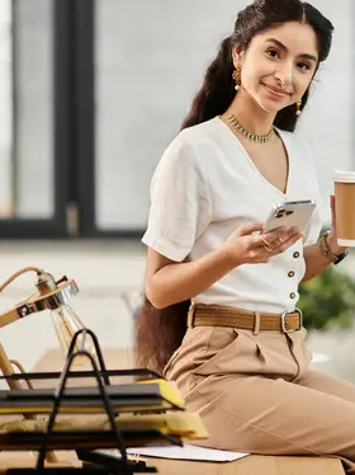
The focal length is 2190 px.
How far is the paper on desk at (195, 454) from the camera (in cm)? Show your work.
Endpoints: (129, 448), (247, 456)
True size ≈ 24.0 cm
Size in the image = √((247 - 129)² + (456 - 448)²) = 118 px
Depth = focal length × true size / size in the image = 2190 × 24.0 / 118 = 445.4 cm
